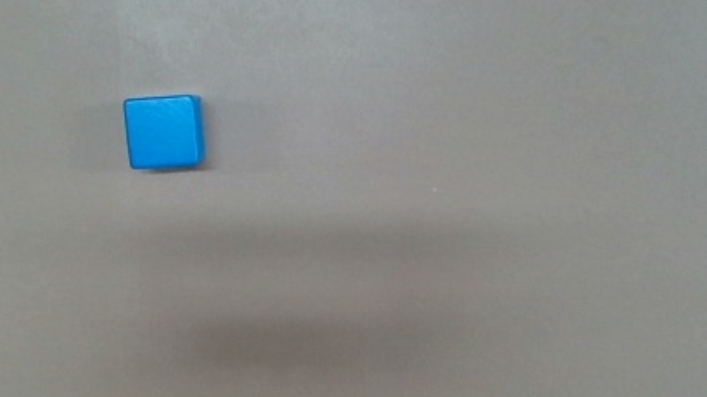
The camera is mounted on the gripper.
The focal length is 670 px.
Question: Before the grasp: does the blue block @ (161, 123) fit within a 80 mm grip aperture?
Answer: yes

Question: Can you tell how far the blue block @ (161, 123) is from the camera, in mm? A rough figure will do.
Answer: 473

